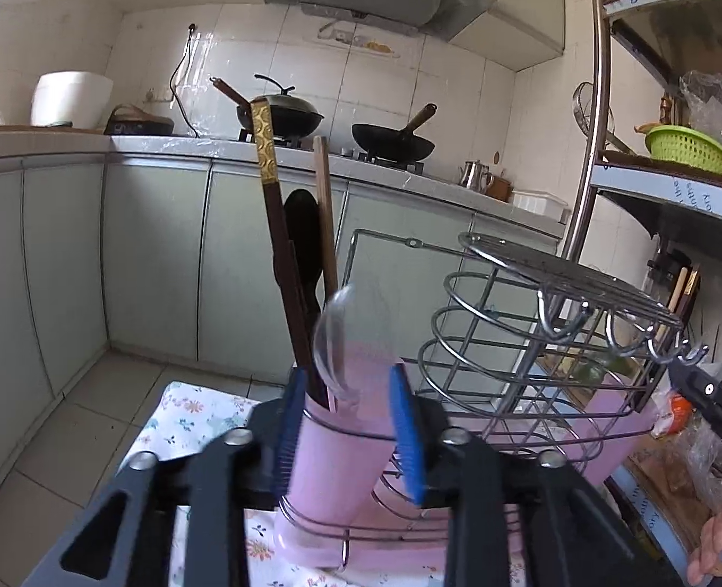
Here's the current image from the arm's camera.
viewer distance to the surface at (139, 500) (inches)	1.9
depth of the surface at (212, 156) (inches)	30.4
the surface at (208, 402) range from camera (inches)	12.1
